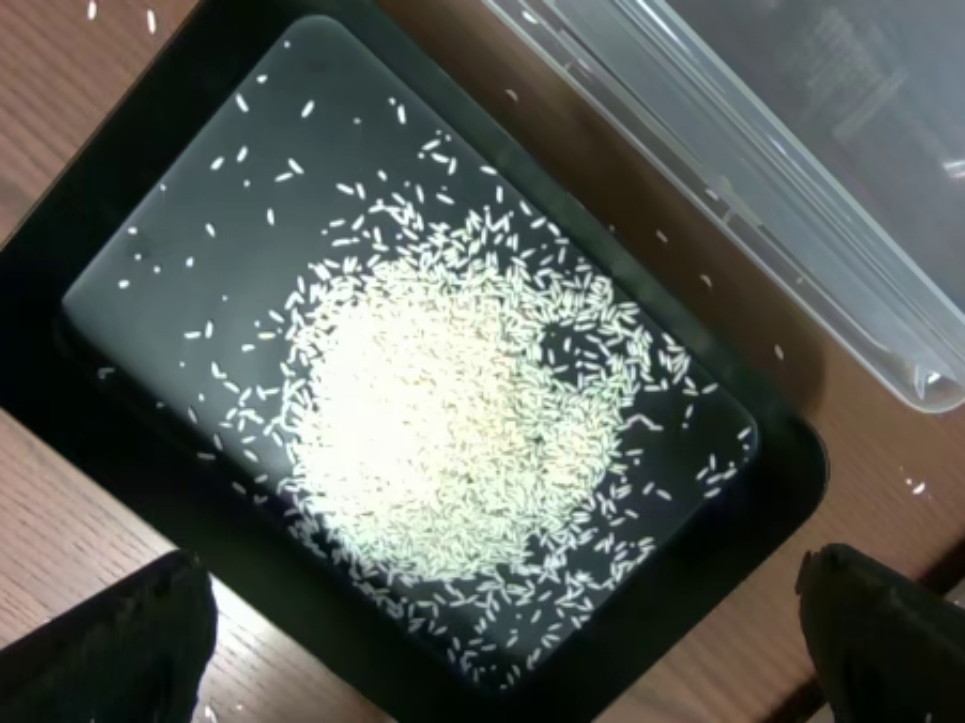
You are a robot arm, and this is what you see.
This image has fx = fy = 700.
Sideways adjustment for the black tray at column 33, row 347? Answer in centimetres. Left by 17.7 centimeters.
find the forward offset of the black tray from the fingertips along the gripper's pointing direction
Answer in centimetres. 16.1 centimeters.
